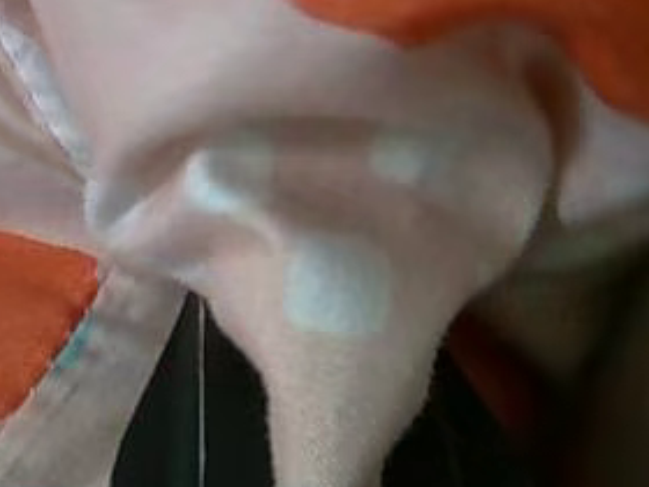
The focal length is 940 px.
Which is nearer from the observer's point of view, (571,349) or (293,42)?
(293,42)

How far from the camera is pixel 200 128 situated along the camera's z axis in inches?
2.61

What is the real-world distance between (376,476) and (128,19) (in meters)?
0.038

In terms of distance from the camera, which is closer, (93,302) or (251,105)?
(251,105)

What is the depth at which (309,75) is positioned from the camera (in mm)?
64

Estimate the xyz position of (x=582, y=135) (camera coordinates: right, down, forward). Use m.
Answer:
(0.020, -0.008, 0.074)

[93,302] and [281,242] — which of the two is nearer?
[281,242]

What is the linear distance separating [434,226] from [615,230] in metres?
0.021

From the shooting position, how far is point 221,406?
72 mm

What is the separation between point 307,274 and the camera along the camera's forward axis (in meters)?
0.067

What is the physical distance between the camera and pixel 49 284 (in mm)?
105

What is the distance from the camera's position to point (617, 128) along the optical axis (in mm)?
72

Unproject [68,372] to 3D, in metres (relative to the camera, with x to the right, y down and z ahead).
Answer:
(-0.027, 0.014, 0.100)

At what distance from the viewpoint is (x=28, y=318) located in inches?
4.07

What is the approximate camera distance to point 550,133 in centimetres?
7.4

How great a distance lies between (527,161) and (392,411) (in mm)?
21

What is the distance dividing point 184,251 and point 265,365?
11 mm
